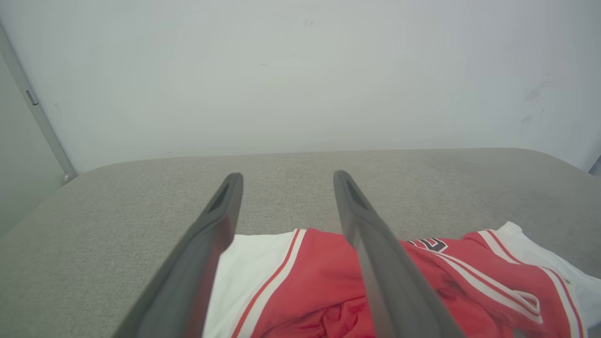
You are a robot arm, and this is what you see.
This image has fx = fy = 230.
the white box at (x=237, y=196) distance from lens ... not in the image
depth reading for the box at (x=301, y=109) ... not visible
